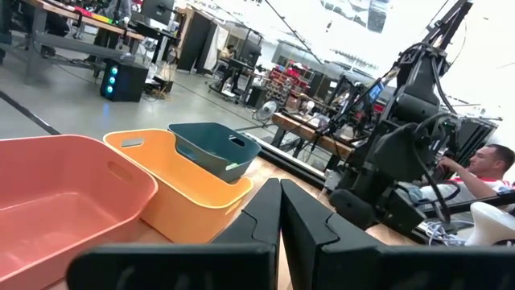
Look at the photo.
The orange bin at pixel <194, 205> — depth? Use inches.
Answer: approximately 11.8 inches
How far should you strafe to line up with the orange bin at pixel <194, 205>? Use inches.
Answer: left 3.4 inches
